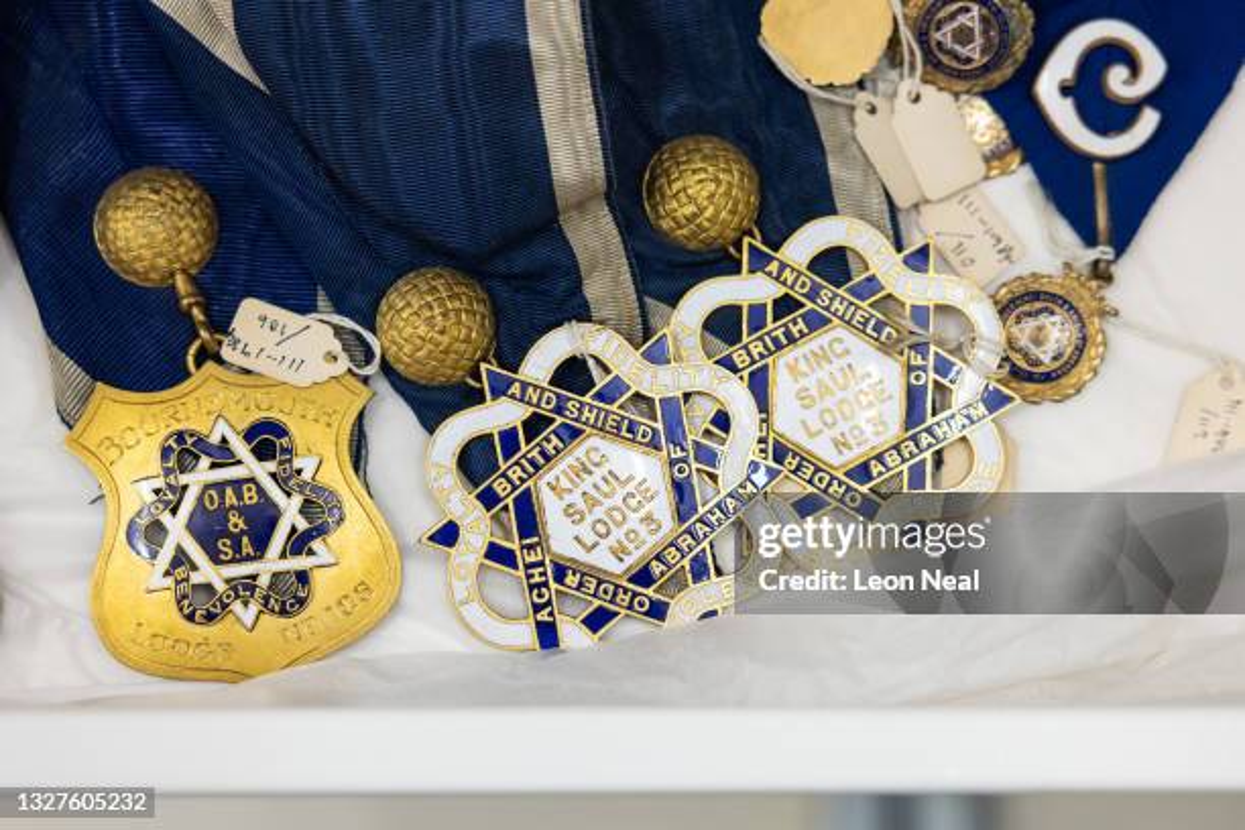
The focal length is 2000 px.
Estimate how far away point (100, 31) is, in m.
0.362
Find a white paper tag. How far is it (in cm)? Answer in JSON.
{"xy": [283, 344], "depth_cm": 36.4}
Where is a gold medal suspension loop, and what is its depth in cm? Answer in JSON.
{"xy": [161, 241], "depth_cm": 36.3}
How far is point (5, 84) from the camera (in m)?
0.367
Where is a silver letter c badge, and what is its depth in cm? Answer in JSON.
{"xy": [1111, 86], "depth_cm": 36.6}
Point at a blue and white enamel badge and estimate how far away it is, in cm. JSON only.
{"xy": [593, 493], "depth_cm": 35.9}
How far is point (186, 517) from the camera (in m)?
0.361
